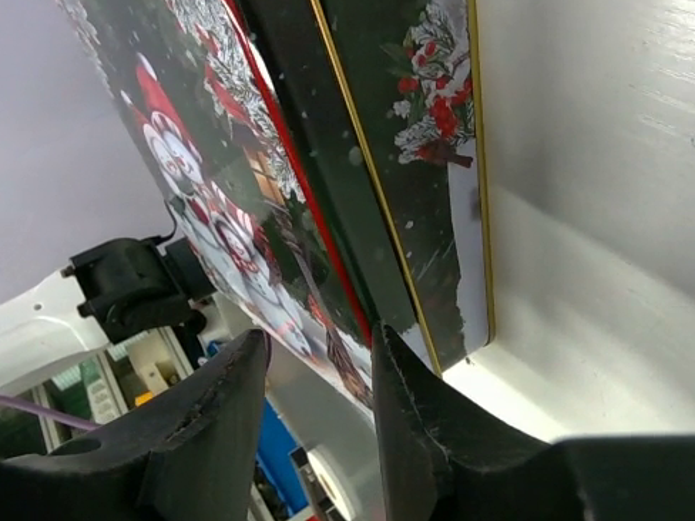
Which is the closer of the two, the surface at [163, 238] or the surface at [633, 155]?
The surface at [633, 155].
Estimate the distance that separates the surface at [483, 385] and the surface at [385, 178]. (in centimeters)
12.7 cm.
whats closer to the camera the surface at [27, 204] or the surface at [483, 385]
The surface at [483, 385].
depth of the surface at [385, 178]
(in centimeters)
15.7 cm.
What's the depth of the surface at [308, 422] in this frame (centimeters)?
72.5 cm.
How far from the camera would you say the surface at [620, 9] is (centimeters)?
11.1 cm.
